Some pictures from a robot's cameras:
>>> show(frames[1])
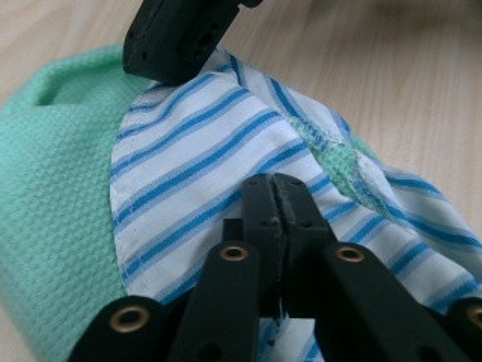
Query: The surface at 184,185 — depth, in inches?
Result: 3.6
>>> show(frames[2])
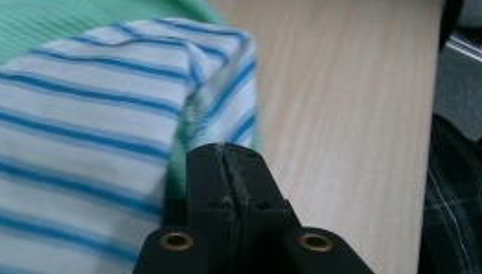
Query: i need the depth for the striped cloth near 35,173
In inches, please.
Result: 4.4
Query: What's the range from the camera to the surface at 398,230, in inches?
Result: 6.7
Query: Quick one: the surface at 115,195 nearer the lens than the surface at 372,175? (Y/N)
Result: Y
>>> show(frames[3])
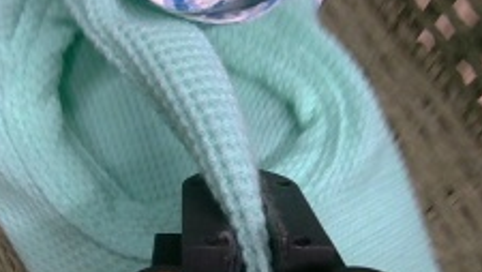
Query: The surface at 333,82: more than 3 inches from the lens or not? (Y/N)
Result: Y
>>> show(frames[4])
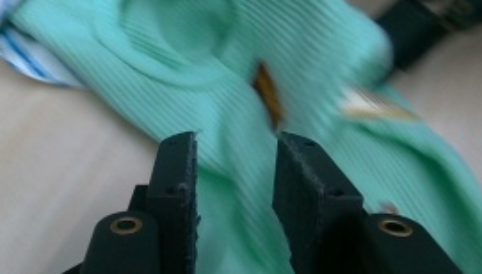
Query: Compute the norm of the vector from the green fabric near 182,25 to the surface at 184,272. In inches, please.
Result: 4.8
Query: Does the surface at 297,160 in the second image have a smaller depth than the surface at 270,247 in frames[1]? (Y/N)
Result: N
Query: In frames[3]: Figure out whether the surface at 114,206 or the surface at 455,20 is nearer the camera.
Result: surface at 114,206
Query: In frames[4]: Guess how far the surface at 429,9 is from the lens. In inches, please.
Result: 6.7
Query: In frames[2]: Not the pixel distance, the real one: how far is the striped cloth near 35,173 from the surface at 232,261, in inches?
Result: 2.8
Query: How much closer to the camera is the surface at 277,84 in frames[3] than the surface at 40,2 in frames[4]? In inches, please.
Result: 1.2
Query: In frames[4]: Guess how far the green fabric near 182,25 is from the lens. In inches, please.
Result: 6.6
